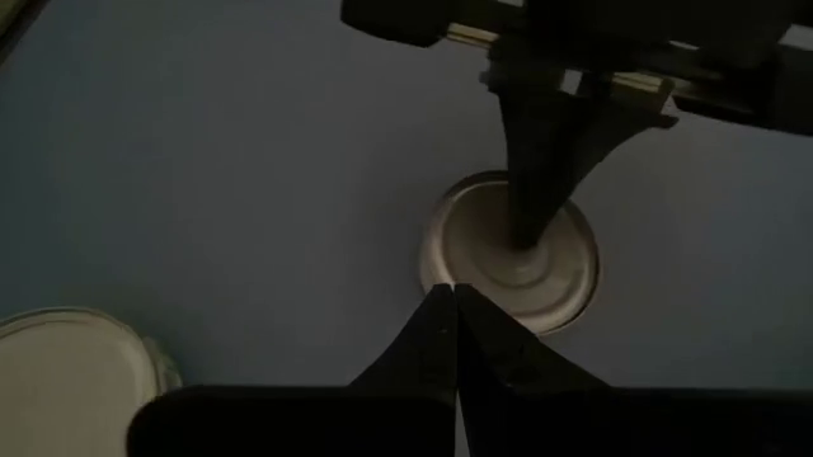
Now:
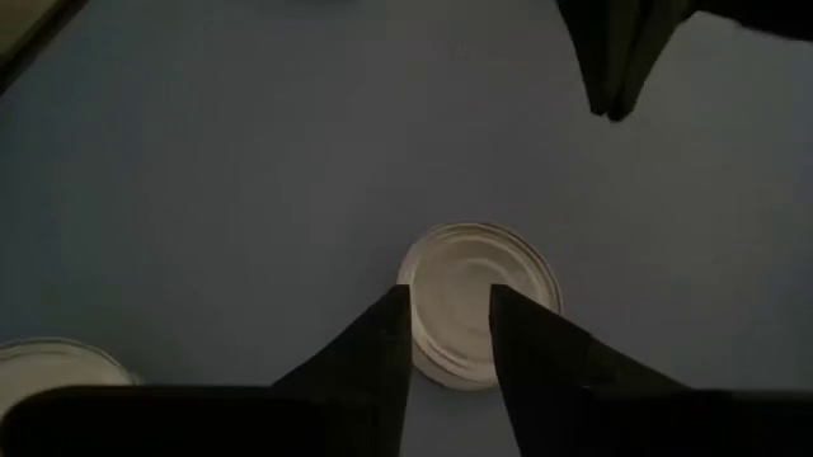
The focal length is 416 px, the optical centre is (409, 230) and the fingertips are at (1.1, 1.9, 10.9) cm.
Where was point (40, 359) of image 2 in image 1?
[57, 328]
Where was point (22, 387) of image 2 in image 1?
[43, 356]
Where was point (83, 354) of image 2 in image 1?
[98, 323]
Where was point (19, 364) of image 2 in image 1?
[39, 335]
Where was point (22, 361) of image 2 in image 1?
[36, 330]
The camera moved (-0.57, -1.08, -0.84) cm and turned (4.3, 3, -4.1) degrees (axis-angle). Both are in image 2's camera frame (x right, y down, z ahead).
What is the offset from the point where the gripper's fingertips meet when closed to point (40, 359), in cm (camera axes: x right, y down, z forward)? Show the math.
Same point in image 1: (57, 328)
Lens distortion: small
Corrected for the turn = (57, 328) rotated by (-4.3, -3, 4.1) degrees = (3, 339)
Shift in x = 3 - 40 = -37 px
Pixels from centre = 3 - 409 = -406 px
Depth = (focal length * move right - pixels from centre * move ahead) / shift = (416 * (-0.57) - (-406) * (-0.84)) / (-37) = (-237.12 - 341.04) / (-37) = -578.16 / (-37) = 15.6 cm
Right of the camera: about -14.1 cm
Down from the camera: about 4.9 cm
From the fingertips = (right, down, depth) - fingertips = (-14.1, 4.9, 15.6) - (1.1, 1.9, 10.9) = (-15.2, 3.0, 4.7) cm
Between the fingers? no
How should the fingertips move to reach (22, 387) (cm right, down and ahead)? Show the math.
Same point in image 1: (43, 356)
Lens distortion: small
Corrected for the turn = (43, 356) rotated by (-4.3, -3, 4.1) degrees = (-17, 369)
Shift in x = -17 - 22 = -39 px
Pixels from centre = -17 - 409 = -426 px
Depth = (focal length * move right - pixels from centre * move ahead) / shift = (416 * (-0.57) - (-426) * (-0.84)) / (-39) = (-237.12 - 357.84) / (-39) = -594.96 / (-39) = 15.3 cm
Right of the camera: about -14.4 cm
Down from the camera: about 5.8 cm
From the fingertips = (right, down, depth) - fingertips = (-14.4, 5.8, 15.3) - (1.1, 1.9, 10.9) = (-15.5, 3.9, 4.4) cm
Between the fingers? no
